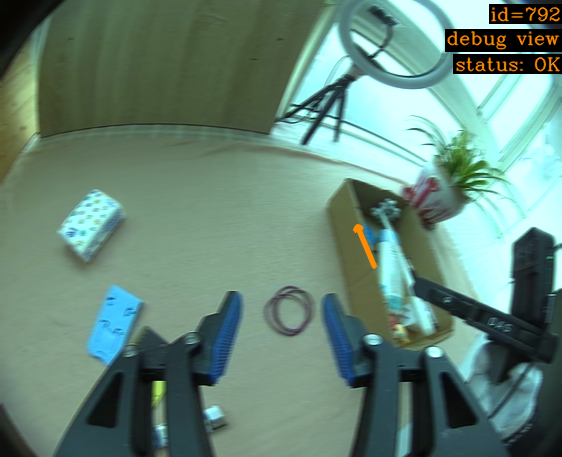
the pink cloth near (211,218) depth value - 25.8cm
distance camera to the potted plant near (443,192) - 38.5cm
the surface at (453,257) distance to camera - 47.8cm
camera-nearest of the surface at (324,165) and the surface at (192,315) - the surface at (192,315)
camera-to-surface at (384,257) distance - 30.0cm
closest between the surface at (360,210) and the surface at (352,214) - the surface at (352,214)
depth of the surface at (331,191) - 38.2cm
